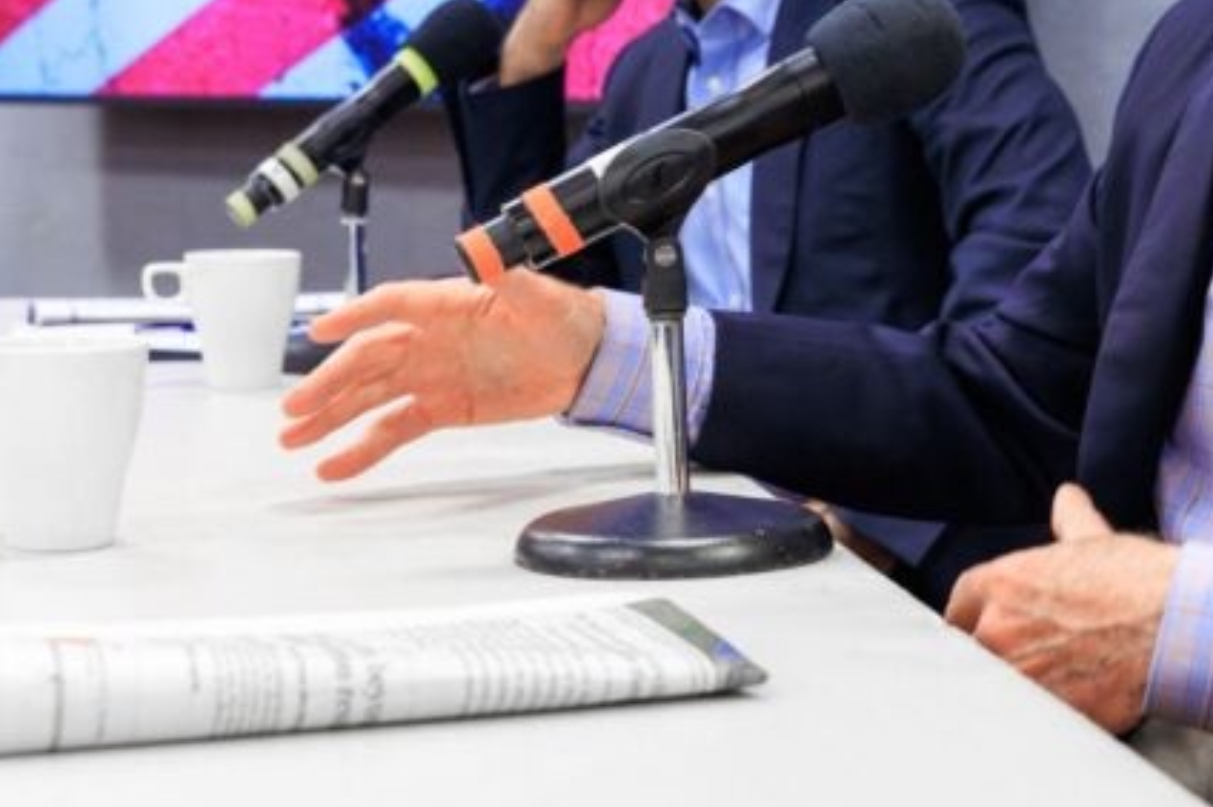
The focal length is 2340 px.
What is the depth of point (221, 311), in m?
1.878
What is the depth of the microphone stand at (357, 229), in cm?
219.4
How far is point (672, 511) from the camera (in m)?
1.263
